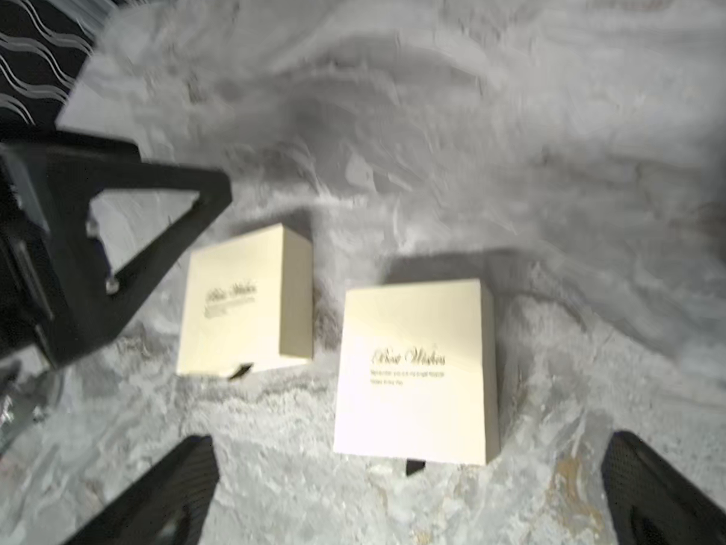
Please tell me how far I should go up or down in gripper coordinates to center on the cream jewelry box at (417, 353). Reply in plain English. You'd move 6.2 cm down.
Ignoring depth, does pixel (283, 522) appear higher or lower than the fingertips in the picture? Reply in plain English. Pixel (283, 522) is lower in the picture.
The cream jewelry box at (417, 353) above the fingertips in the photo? Yes.
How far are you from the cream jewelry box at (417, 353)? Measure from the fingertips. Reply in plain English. roughly 11.7 cm
